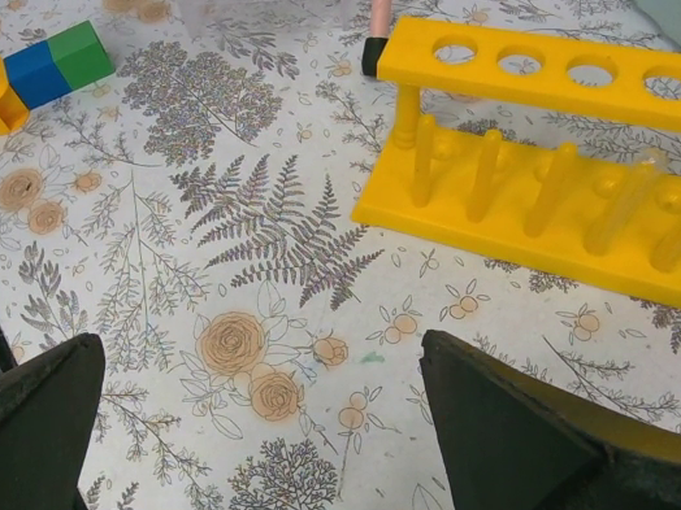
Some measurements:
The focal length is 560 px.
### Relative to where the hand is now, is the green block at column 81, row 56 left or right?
I'd say left.

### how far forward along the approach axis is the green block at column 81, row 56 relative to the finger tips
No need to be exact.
About 33 centimetres.

